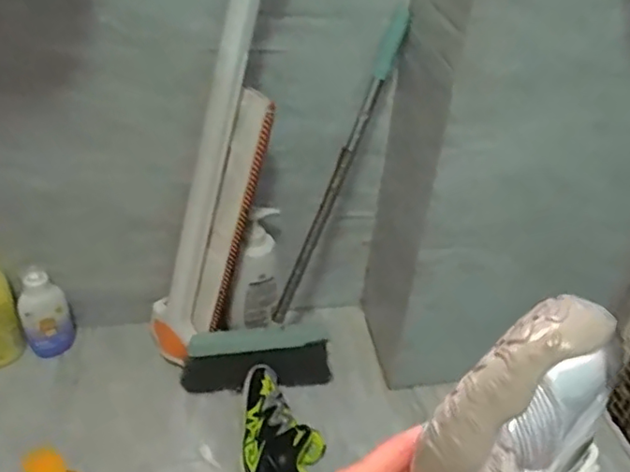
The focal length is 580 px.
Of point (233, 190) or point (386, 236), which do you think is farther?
point (386, 236)

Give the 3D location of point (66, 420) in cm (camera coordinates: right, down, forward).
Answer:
(-38.4, 28.5, 89.4)

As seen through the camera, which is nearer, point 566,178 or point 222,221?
point 566,178

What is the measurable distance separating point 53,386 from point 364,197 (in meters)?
0.617

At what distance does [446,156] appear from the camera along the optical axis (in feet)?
2.393

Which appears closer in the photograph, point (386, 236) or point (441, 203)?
point (441, 203)

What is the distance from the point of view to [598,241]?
86.1 centimetres

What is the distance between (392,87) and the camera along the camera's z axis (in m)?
0.877

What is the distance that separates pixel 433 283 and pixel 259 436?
0.335 metres

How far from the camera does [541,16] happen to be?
0.630 m

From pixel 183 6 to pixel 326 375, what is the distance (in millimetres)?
632

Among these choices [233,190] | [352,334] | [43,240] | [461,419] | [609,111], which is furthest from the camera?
[352,334]

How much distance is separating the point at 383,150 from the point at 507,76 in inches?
11.89

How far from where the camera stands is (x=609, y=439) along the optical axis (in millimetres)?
942

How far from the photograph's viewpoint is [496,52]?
2.116 feet

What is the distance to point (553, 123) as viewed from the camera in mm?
729

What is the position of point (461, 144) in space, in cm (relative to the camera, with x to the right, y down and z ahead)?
(18.2, -11.5, 72.1)

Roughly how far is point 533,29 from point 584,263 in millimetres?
401

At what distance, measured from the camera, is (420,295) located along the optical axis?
86.4 cm

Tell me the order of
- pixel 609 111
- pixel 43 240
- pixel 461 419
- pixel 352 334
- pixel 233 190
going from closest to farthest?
pixel 461 419
pixel 609 111
pixel 233 190
pixel 43 240
pixel 352 334

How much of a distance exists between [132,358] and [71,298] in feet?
0.507

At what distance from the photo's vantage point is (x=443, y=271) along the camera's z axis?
0.849 m

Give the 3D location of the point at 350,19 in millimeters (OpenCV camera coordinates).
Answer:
(51, -312, 827)
